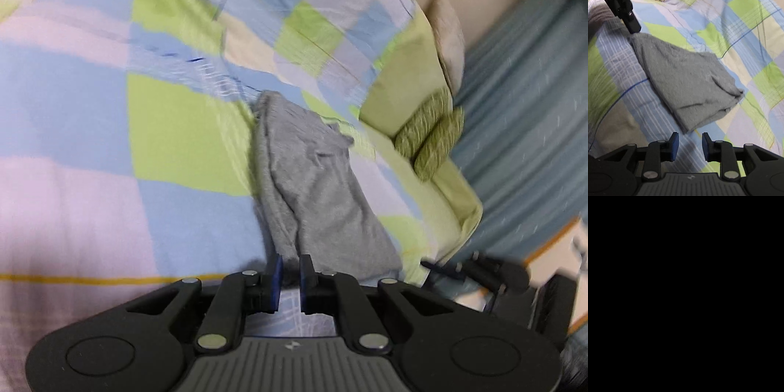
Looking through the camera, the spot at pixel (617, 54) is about 0.218 m away.
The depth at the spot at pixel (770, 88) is 0.562 m.
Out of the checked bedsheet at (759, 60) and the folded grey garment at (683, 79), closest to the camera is the folded grey garment.
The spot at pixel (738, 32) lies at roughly 0.563 m from the camera.
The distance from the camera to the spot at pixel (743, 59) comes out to 0.572 m.
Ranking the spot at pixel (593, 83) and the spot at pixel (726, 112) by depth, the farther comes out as the spot at pixel (726, 112).
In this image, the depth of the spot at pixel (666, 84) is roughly 0.240 m.
